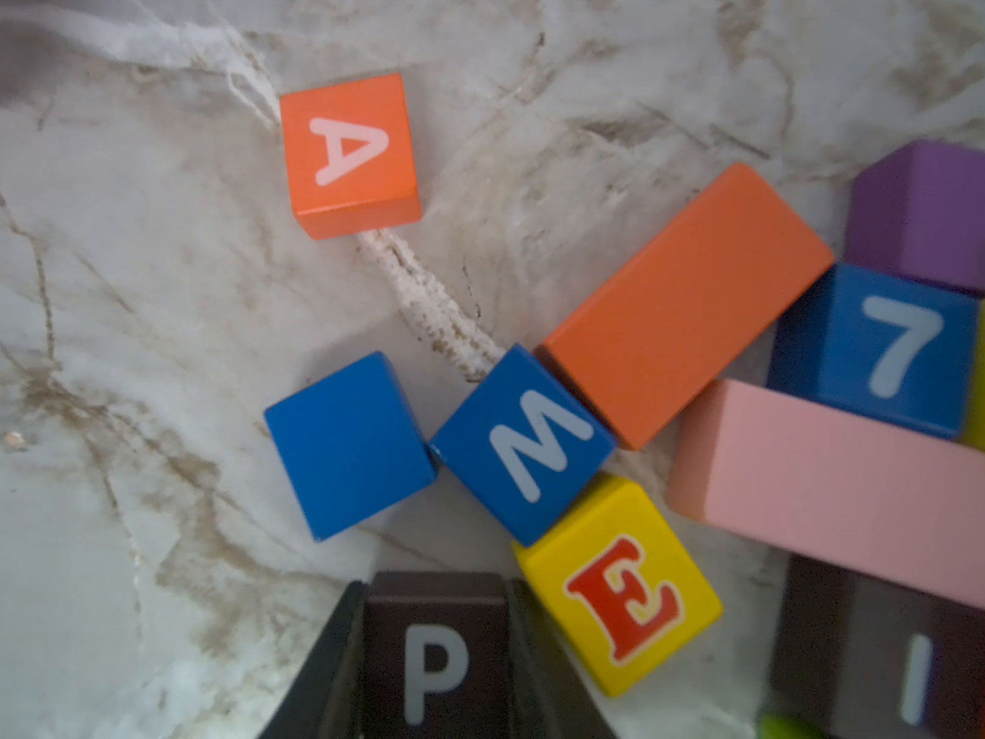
The answer for where the cube at (521,442) is vertically in the image relative to the orange-red block at (345,124) is down.
The orange-red block at (345,124), when compared with the cube at (521,442) in the photo, sits on the left.
